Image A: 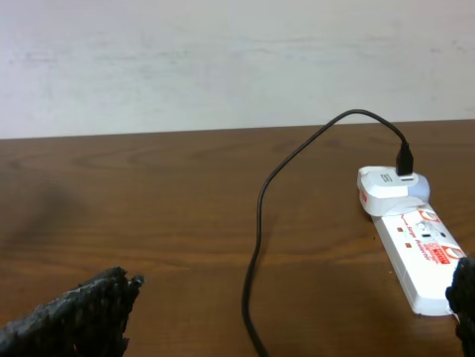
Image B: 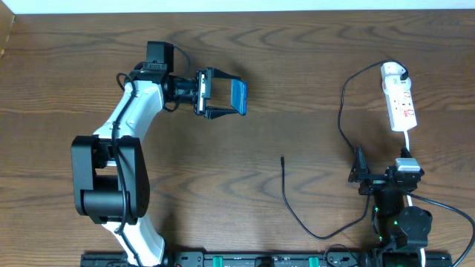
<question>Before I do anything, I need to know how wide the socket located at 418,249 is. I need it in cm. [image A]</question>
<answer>7</answer>
